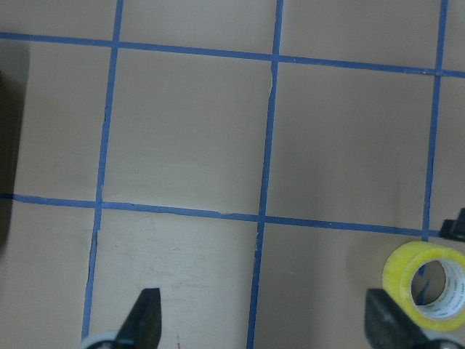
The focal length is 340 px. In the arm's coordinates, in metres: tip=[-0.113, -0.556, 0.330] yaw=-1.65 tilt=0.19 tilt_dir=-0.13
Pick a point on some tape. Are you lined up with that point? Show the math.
Tape: at (445, 314)
Going straight down, the gripper lands at: (243, 232)
Gap right in the image ≈ 0.271 m
Gap up in the image ≈ -0.115 m
Image right, in the arm's axes = (cos(yaw), sin(yaw)) = (cos(-1.65), sin(-1.65)) = (-0.079, -0.997)
Image up, in the arm's axes = (-sin(yaw), cos(yaw)) = (0.997, -0.079)
Move = gap right * image right + gap up * image up = 0.271 * (-0.079, -0.997) + (-0.115) * (0.997, -0.079) = (-0.136, -0.261) m
Target = tip + move = (-0.113, -0.556) + (-0.136, -0.261) = (-0.249, -0.817) m
Length of the move = sqrt((-0.136)^2 + (-0.261)^2) = 0.294 m
Lined up (within 0.02 m)? 0.294 >= 0.02, so no
